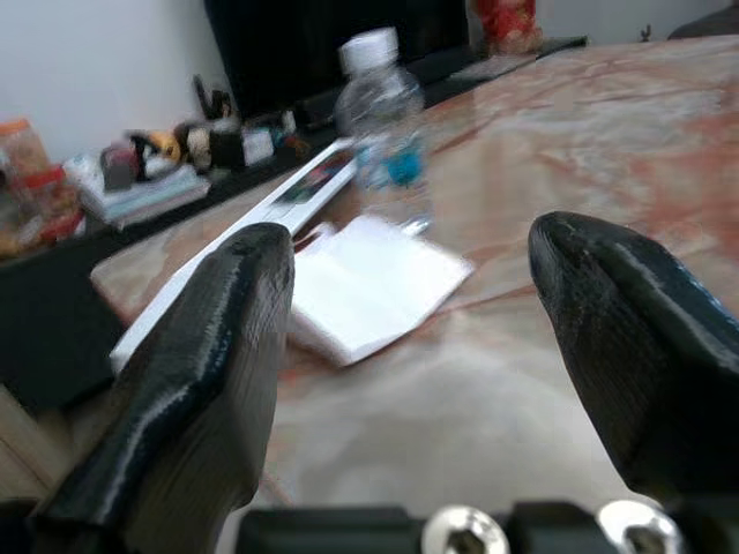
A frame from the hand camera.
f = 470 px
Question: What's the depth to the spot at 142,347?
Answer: 61 millimeters.

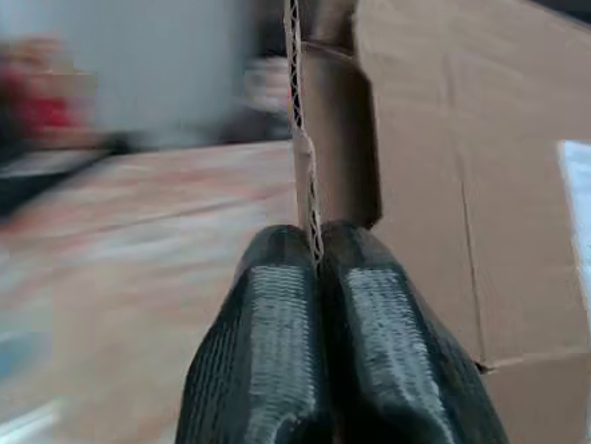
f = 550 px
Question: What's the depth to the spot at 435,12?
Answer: 142 millimeters.

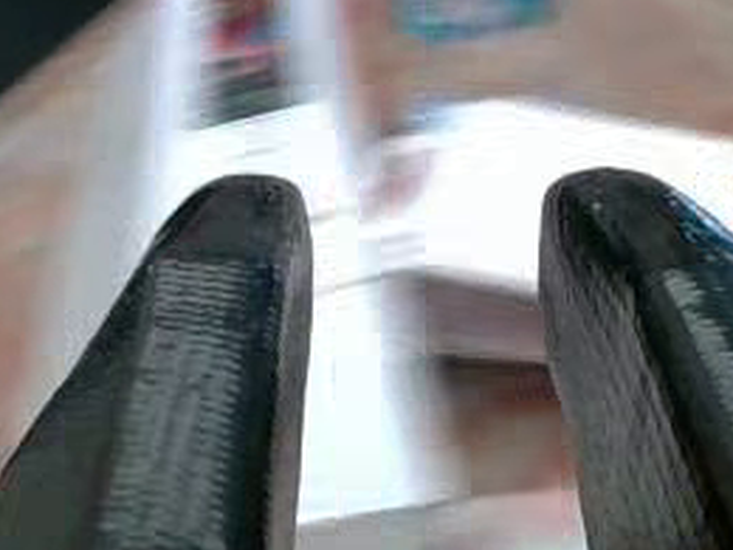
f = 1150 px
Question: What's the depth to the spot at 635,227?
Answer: 82 millimeters.

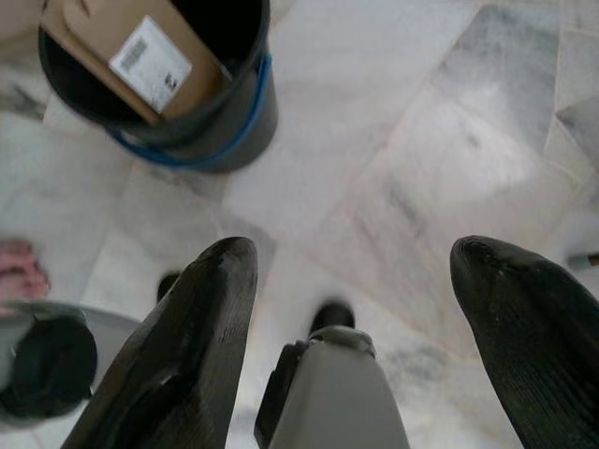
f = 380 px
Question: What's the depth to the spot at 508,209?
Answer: 653 millimeters.

